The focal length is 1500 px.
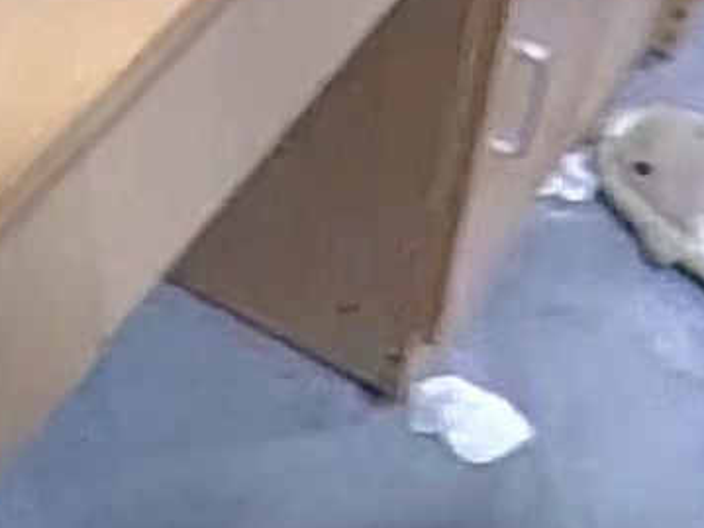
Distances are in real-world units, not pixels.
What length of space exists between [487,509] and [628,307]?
213 mm

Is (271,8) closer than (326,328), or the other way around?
(271,8)

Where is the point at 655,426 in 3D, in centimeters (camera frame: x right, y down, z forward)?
(23.5, 12.5, 119.9)

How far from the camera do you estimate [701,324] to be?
1251 millimetres

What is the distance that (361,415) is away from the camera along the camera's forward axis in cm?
117.2

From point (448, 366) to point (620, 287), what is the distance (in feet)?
0.59

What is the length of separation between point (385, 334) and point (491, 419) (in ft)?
0.37

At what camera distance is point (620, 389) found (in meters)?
1.21

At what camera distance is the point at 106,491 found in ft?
3.65

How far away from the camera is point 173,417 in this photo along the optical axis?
3.734ft

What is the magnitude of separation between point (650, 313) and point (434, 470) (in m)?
0.23

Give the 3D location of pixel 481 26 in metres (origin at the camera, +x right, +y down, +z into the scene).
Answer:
(0.078, -0.143, 0.910)

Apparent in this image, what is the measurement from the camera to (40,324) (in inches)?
19.63

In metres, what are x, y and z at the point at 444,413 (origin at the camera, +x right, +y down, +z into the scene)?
(0.071, 0.115, 1.181)

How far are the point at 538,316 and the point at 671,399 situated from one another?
12.2 cm

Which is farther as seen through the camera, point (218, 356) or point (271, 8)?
point (218, 356)

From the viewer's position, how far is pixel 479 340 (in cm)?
118.4

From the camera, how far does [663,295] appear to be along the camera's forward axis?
4.149 ft

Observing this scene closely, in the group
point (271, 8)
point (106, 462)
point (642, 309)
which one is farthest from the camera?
point (642, 309)

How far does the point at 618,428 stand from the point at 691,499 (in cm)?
7.3

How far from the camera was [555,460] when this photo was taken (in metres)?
1.18

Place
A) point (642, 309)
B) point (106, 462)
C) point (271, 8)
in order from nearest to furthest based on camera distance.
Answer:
1. point (271, 8)
2. point (106, 462)
3. point (642, 309)
